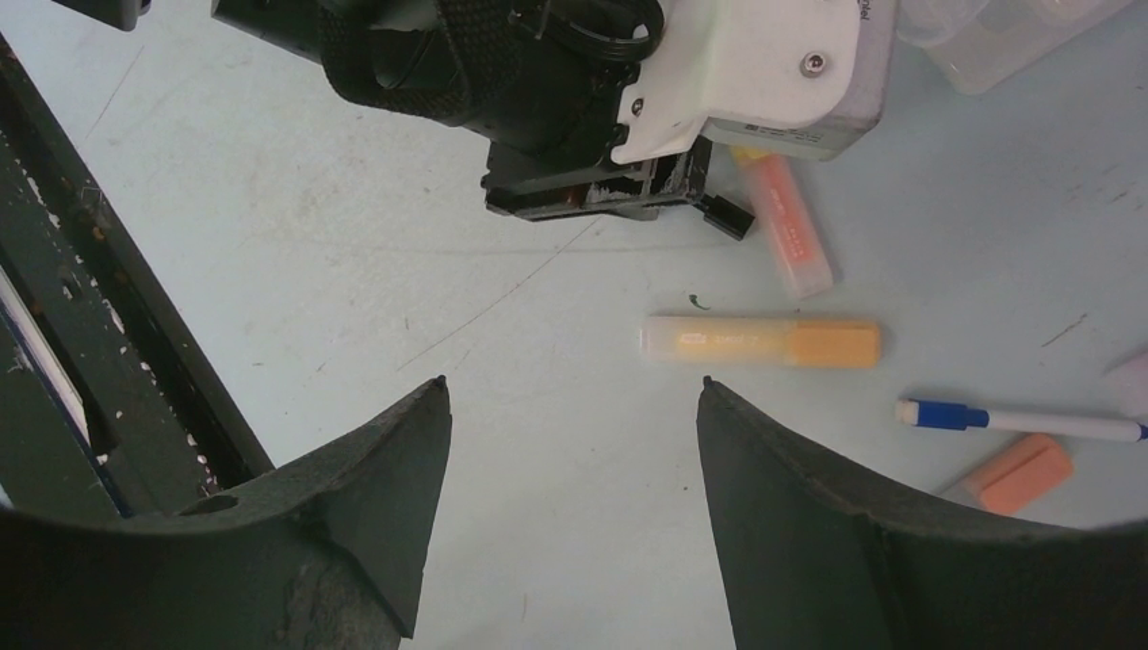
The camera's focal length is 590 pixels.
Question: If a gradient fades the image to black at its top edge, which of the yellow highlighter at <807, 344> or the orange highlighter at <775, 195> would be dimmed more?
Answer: the orange highlighter

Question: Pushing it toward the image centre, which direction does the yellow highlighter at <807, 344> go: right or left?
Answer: left

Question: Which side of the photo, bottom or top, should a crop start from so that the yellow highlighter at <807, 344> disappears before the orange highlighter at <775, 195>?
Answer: bottom

